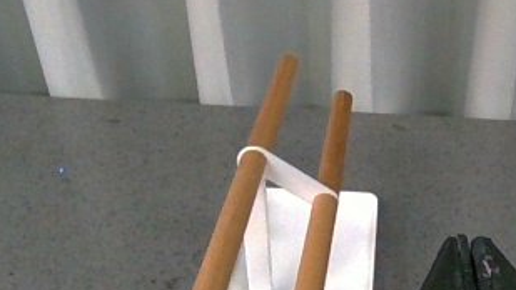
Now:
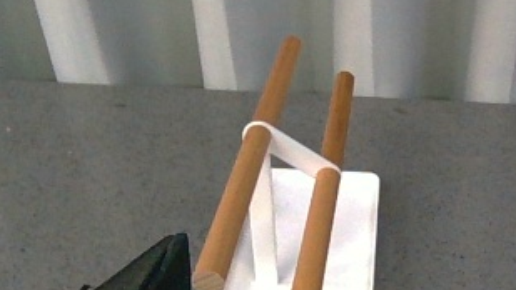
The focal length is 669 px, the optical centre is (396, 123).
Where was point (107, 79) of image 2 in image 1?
[101, 93]
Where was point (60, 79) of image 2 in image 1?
[53, 93]
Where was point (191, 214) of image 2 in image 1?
[184, 235]
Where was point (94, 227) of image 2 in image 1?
[85, 249]
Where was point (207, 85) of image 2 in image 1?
[203, 100]
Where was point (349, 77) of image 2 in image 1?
[347, 97]
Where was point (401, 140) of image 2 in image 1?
[400, 158]
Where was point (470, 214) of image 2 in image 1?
[470, 236]
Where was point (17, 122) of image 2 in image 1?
[8, 138]
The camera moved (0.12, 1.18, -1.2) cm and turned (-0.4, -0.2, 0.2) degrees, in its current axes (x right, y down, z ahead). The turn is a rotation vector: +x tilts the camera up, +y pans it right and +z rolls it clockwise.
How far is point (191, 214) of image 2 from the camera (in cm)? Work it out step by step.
Match in image 1: (184, 235)
Lens distortion: small
Corrected for the turn = (184, 235) rotated by (0.4, 0.2, -0.2) degrees = (187, 231)
Disparity in y = 231 - 214 = 17 px
Pixels from centre = 231 - 123 = 108 px
Depth = (focal length * move down - pixels from centre * move ahead) / disparity = (669 * 1.18 - 108 * (-1.2)) / 17 = (789.42 - (-129.6)) / 17 = 919.02 / 17 = 54.1 cm
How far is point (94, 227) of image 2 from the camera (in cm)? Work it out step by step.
Match in image 1: (85, 249)
Lens distortion: small
Corrected for the turn = (85, 249) rotated by (0.4, 0.2, -0.2) degrees = (89, 245)
Disparity in y = 245 - 227 = 18 px
Pixels from centre = 245 - 123 = 122 px
Depth = (focal length * move down - pixels from centre * move ahead) / disparity = (669 * 1.18 - 122 * (-1.2)) / 18 = (789.42 - (-146.4)) / 18 = 935.82 / 18 = 52.0 cm
